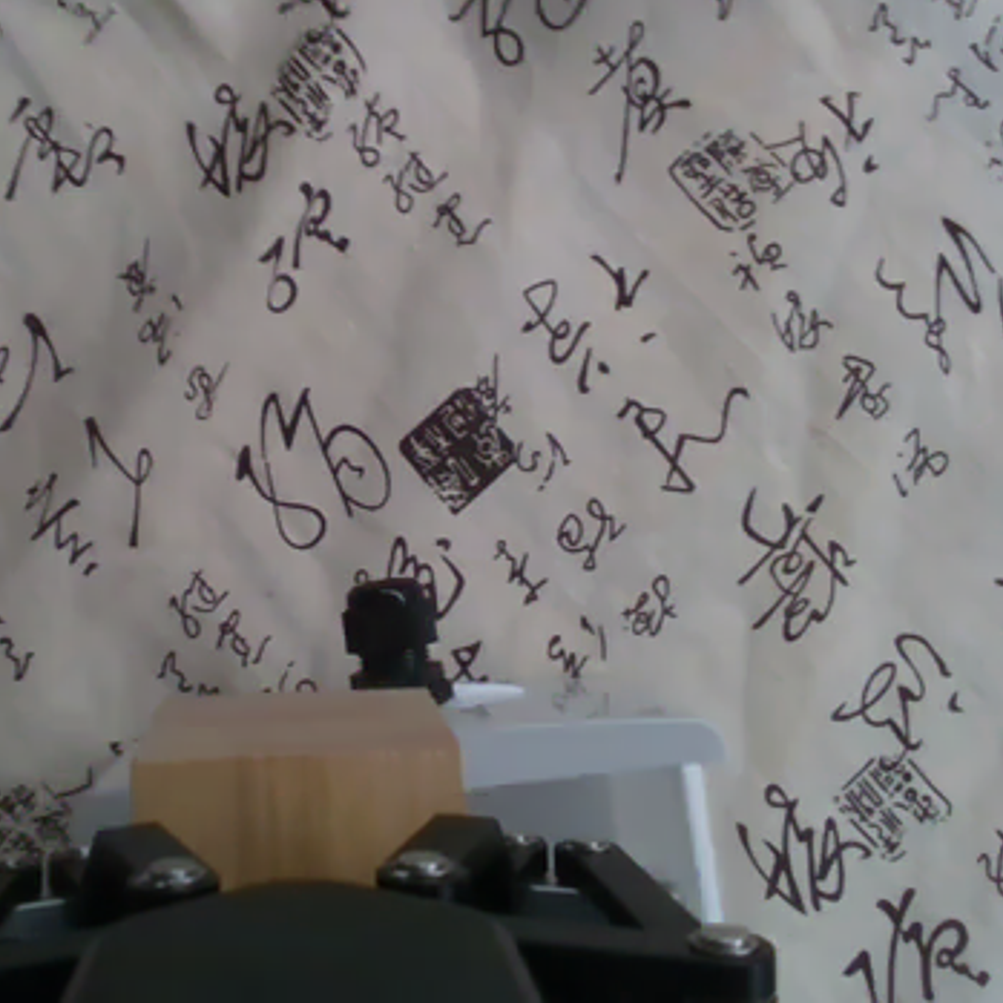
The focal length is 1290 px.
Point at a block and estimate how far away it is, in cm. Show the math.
Position in the image: (294, 783)
Opposite edges: (132, 796), (460, 783)
Size in pixels = sqrt((460 - 132)**2 + (796 - 783)**2) = 328 px
Real size ~ 3.8 cm
Depth = focal length * real size / size in pixels = 1290 * 3.8 / 328 = 14.9 cm
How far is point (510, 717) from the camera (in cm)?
37.2
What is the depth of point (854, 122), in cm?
41.0
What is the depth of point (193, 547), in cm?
40.8
